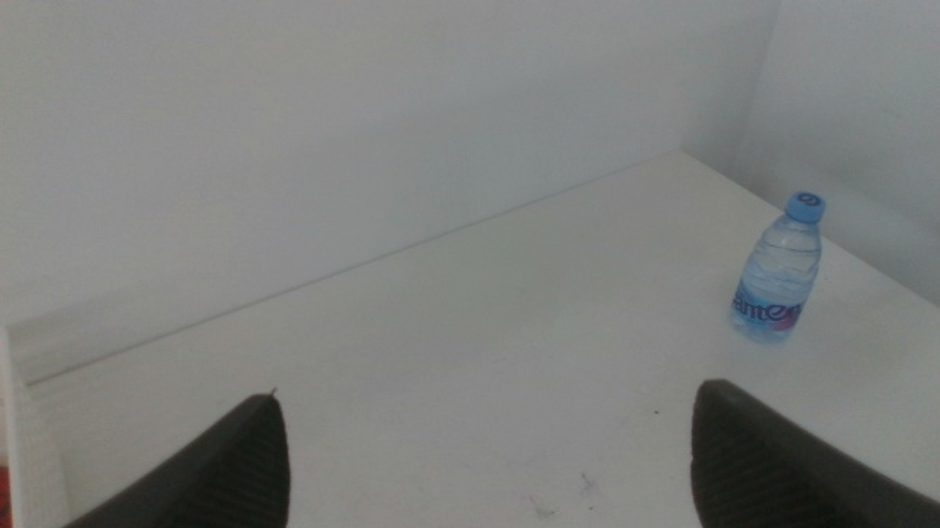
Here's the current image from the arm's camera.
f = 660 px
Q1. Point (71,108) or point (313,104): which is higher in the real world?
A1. point (71,108)

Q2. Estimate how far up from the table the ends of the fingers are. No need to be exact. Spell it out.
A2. forty-two centimetres

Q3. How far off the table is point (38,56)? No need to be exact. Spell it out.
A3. thirty-one centimetres

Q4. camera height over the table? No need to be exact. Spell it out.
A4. fifty-two centimetres

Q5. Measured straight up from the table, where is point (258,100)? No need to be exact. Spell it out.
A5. twenty-four centimetres

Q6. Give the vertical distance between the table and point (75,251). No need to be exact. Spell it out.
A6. fourteen centimetres

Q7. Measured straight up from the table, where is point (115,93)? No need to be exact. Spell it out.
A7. twenty-seven centimetres

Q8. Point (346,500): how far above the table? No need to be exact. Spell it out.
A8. zero centimetres

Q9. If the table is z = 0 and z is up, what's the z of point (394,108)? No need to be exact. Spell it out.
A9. nineteen centimetres

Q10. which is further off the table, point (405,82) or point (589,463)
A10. point (405,82)

